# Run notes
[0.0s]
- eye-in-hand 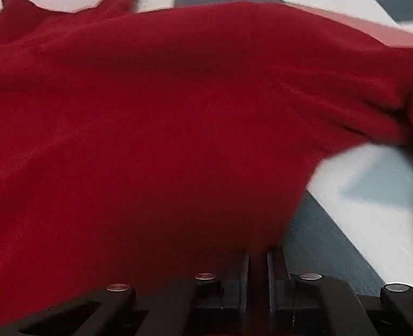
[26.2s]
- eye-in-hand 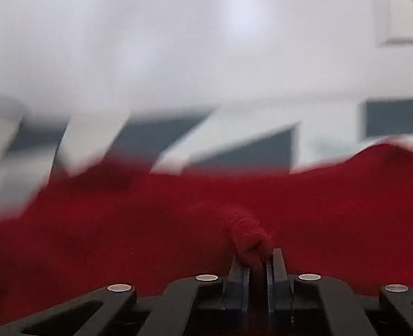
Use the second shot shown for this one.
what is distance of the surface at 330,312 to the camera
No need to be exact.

77mm.

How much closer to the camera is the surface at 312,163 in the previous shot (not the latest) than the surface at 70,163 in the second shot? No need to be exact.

234mm.

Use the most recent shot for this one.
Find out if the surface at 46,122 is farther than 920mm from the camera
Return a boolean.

False

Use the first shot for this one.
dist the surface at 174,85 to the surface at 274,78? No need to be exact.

52mm.

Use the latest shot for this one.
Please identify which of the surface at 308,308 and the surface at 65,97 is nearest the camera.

The surface at 308,308.

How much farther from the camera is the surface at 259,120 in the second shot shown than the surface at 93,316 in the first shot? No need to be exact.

329mm.

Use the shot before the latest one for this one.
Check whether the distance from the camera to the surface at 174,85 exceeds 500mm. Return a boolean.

False

